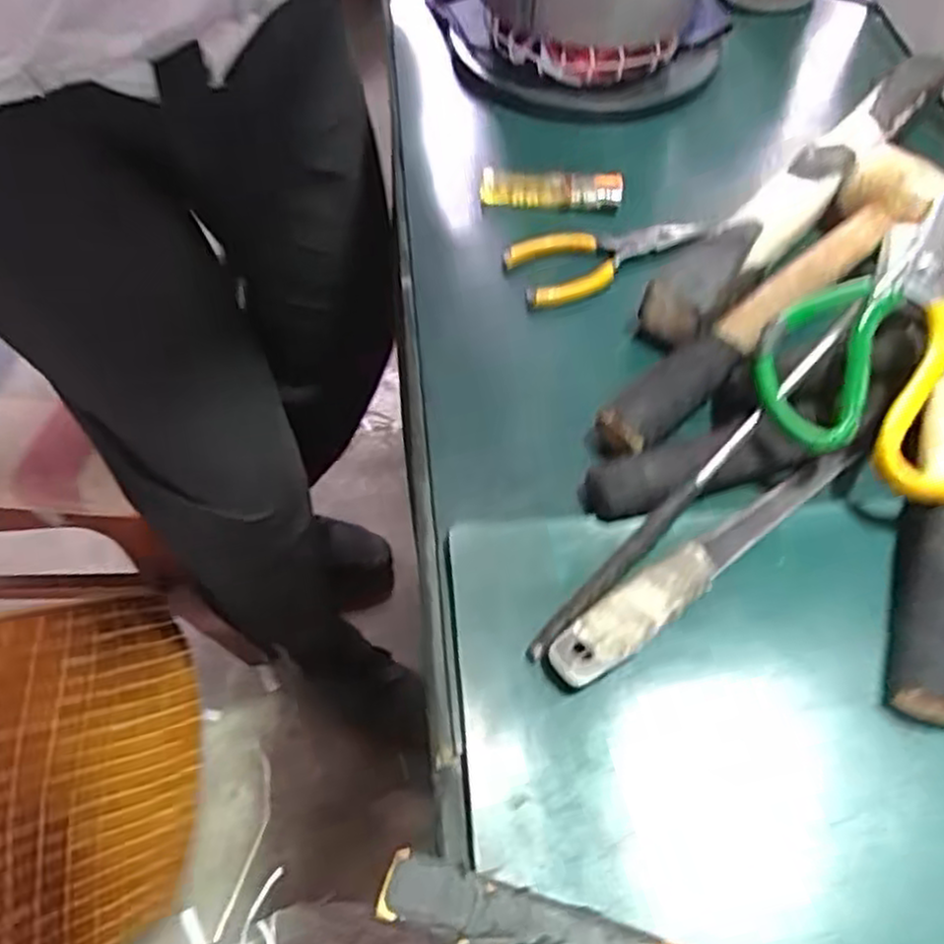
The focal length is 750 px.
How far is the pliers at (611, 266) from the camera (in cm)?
42.3
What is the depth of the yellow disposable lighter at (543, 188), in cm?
45.6
